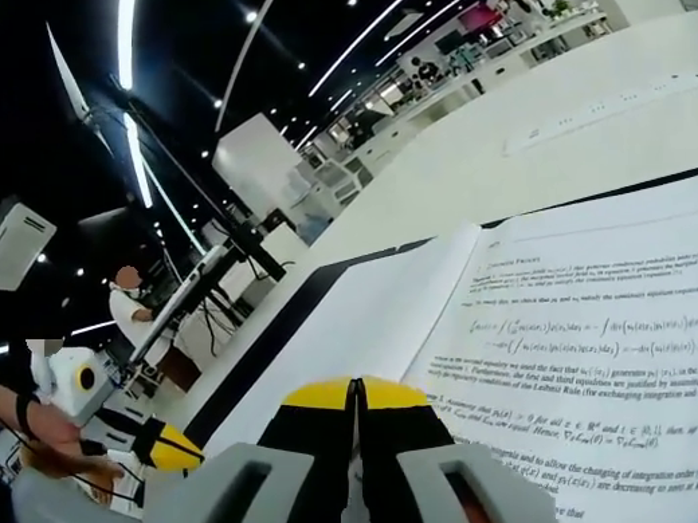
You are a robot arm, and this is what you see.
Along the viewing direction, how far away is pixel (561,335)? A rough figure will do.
8 cm from the camera.
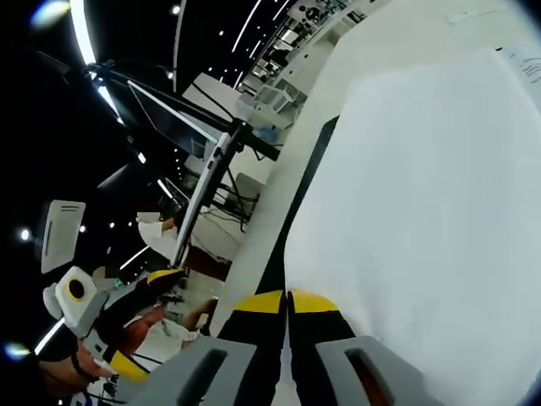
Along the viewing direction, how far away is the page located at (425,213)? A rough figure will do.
10 cm from the camera.
